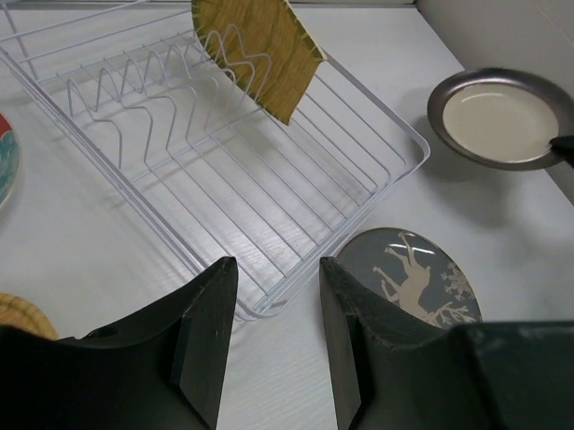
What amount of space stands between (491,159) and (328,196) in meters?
0.238

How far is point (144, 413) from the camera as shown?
62mm

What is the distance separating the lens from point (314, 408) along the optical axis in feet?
1.196

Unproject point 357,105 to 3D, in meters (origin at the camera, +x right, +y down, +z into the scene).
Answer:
(0.119, -0.182, 0.610)

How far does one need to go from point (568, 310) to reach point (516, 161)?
0.240 m

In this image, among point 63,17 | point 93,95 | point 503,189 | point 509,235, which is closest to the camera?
point 93,95

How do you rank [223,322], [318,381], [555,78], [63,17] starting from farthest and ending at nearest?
1. [555,78]
2. [63,17]
3. [318,381]
4. [223,322]

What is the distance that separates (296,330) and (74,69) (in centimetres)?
43.3

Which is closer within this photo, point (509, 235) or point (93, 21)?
point (93, 21)

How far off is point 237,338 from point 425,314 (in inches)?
9.11

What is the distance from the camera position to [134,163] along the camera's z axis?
43.7cm

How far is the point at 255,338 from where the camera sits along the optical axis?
0.381m

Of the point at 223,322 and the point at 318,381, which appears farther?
the point at 318,381

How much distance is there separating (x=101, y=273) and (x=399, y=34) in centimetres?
72.6

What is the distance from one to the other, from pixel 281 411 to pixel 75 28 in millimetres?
559

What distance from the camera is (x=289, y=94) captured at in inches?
17.82

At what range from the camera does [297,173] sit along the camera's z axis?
0.502 meters

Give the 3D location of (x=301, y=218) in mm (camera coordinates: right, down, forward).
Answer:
(19, 5, 469)

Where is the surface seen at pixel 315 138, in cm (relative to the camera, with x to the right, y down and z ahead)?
(4.3, -11.4, 54.5)

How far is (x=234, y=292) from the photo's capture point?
14.3 centimetres

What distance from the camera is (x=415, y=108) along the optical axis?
0.657 metres

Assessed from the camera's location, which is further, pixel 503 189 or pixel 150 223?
pixel 503 189

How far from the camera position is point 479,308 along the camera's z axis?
457 millimetres
